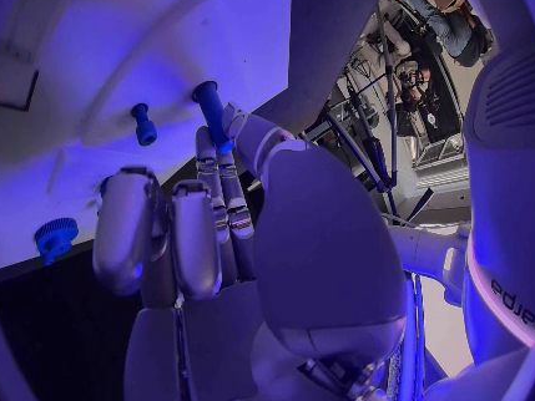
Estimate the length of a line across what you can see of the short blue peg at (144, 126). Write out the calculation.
True span ≈ 2.4 cm
Endpoints: (139, 104), (149, 145)
Span in pixels = √((149 − 139)² + (145 − 104)²) = 42 px
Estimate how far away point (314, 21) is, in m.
0.127
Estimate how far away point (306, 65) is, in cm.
19.3
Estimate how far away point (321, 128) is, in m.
1.231
